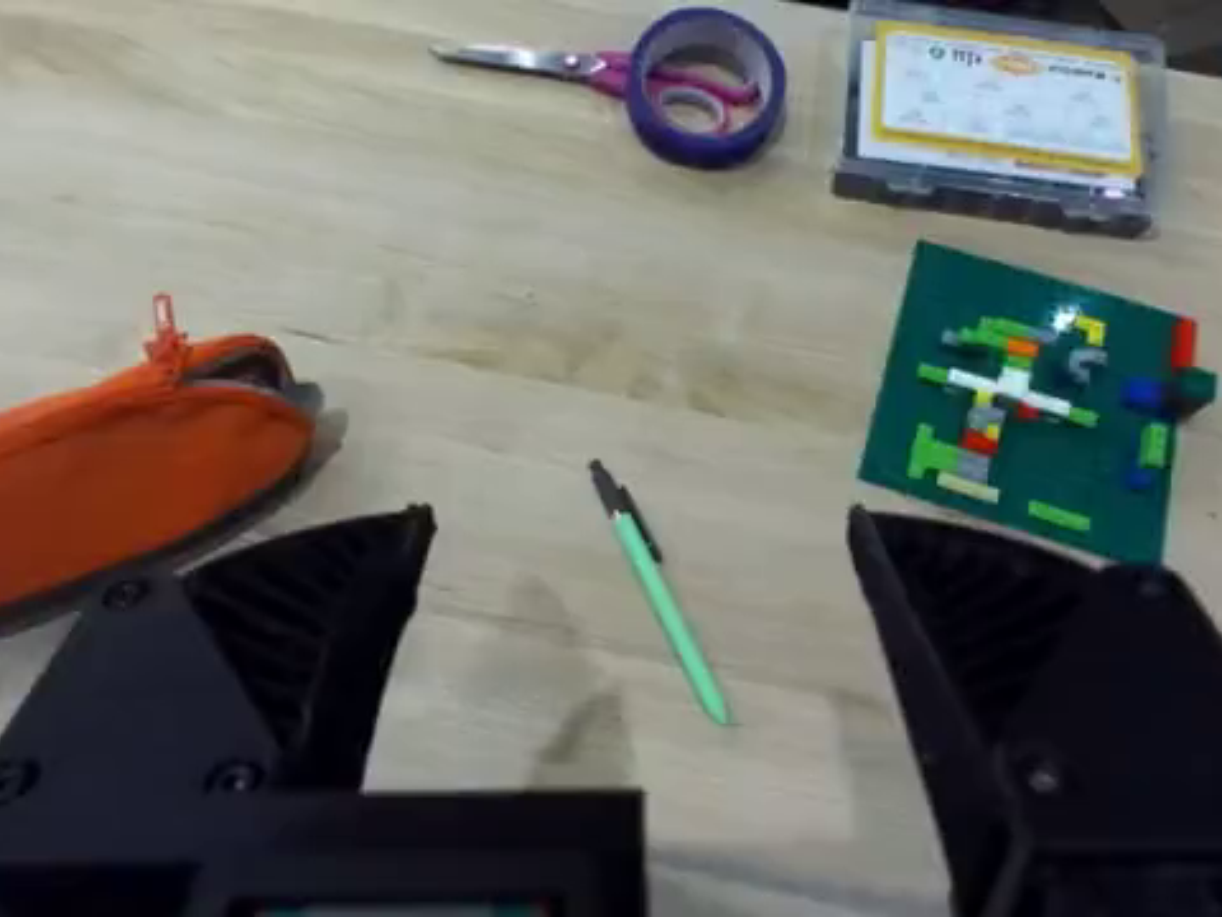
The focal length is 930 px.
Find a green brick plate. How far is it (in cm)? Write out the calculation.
Pixel: (1039, 419)
Endpoints: (886, 361), (1175, 445)
Span in the image = √((1175 − 886)² + (445 − 361)²) = 301 px
Physical span ≈ 15.3 cm
Depth = focal length × physical span ÷ span in the image = 930 × 15.3 ÷ 301 = 47.3 cm
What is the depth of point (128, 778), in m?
0.108
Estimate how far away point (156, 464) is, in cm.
42.0
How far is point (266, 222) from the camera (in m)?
0.548
